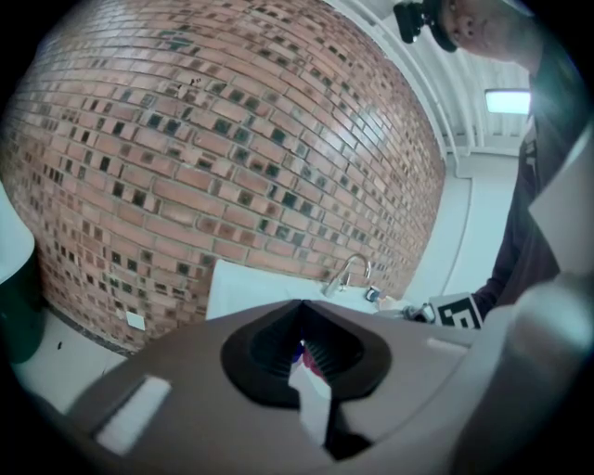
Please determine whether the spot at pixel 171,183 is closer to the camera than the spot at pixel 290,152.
yes
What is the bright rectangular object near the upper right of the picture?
A ceiling light.
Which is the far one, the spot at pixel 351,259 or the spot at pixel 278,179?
the spot at pixel 351,259
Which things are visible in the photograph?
A brick-patterned wall, a faucet, a white basin, a person, a ceiling light, a dark green bin-like object and parts of a gripper are visible.
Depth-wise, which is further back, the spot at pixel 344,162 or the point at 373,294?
the point at 373,294
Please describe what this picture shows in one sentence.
A wide-angle view from a gripper shows a brick-patterned wall, a white basin with a curved metal faucet, and a person in dark clothing at the right.
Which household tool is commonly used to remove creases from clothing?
An iron.
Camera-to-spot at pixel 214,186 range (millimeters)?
around 384 millimetres
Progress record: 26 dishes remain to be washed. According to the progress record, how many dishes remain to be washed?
26 dishes.
